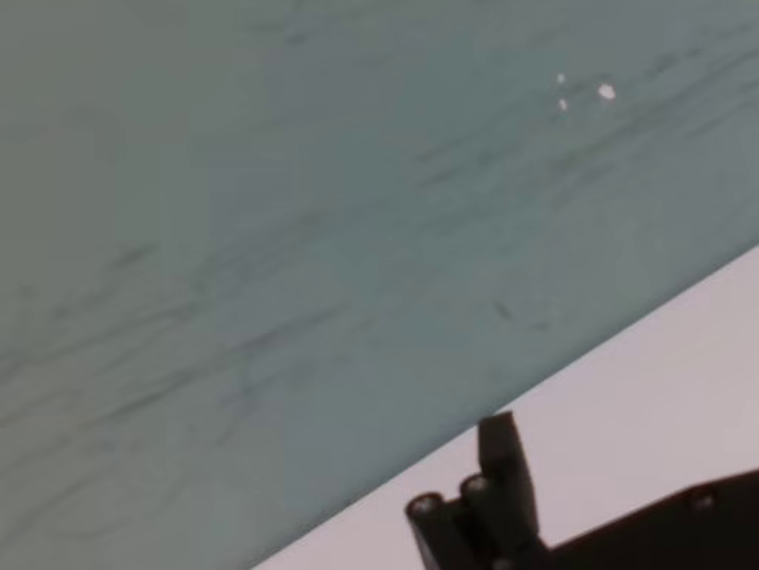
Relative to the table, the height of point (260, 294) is 12 cm.
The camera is 23 cm above the table.
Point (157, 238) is 16 cm above the table.
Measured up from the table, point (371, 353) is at 6 cm.
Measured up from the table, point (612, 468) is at 0 cm.
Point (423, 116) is 16 cm above the table.
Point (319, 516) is 0 cm above the table.
